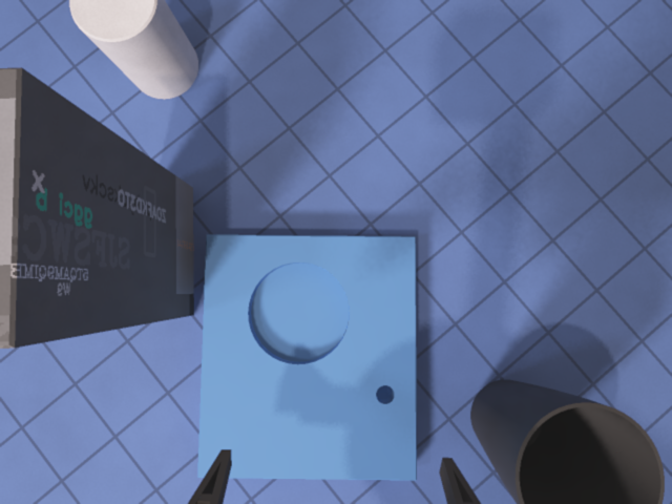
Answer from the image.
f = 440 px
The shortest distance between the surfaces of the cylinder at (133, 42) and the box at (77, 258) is 5.0cm.
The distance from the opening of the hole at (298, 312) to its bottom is 0.8cm.
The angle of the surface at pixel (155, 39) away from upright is 0°.
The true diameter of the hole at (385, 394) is 0.9cm.
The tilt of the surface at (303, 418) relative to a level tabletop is 0°.
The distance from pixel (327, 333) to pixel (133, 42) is 15.8cm.
